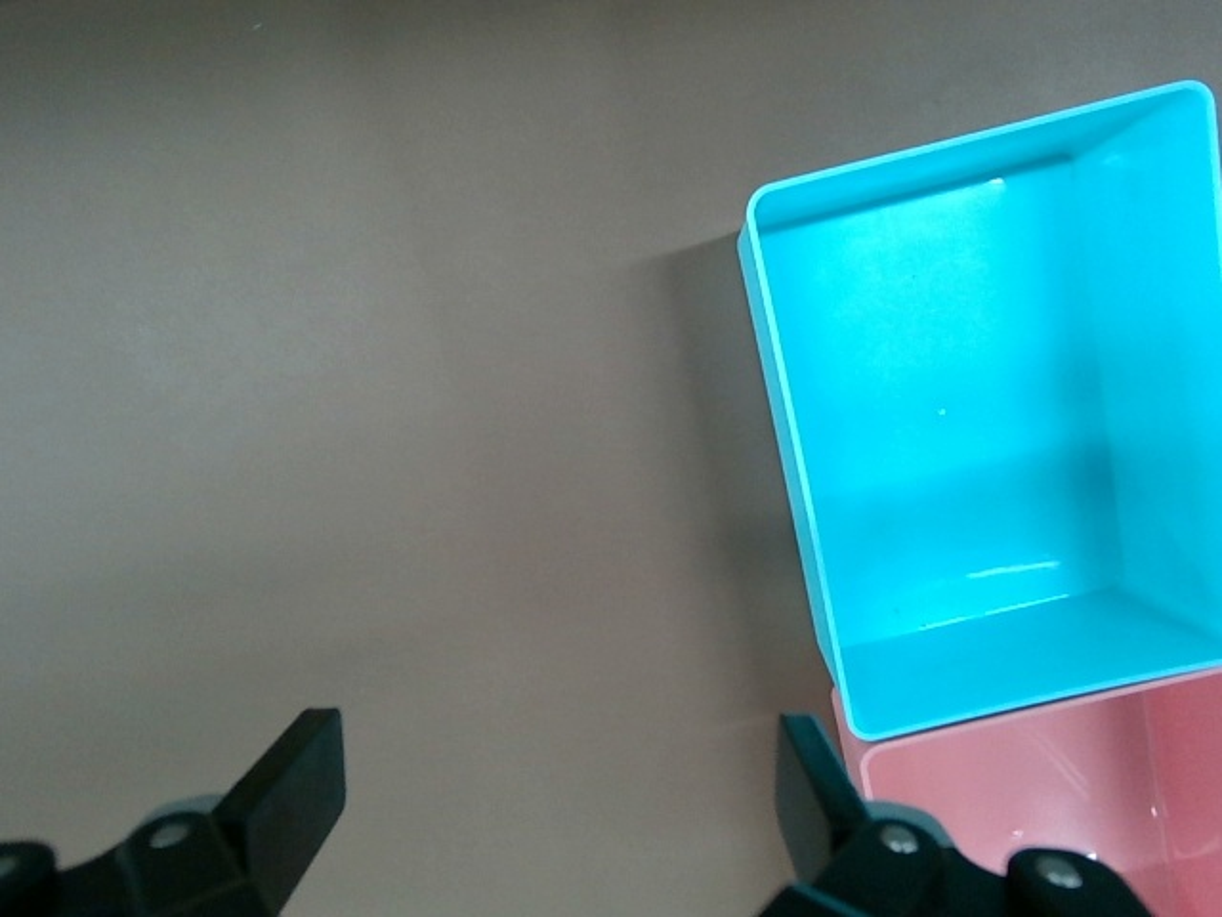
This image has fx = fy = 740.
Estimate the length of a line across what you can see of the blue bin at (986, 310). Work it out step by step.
Physical span ≈ 32.2 cm
Edge pixels: (967, 135), (1080, 692)
Span in pixels = √((1080 - 967)² + (692 - 135)²) = 568 px
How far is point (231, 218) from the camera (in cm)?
48.1
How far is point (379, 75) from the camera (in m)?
0.47
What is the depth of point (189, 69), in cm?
46.6
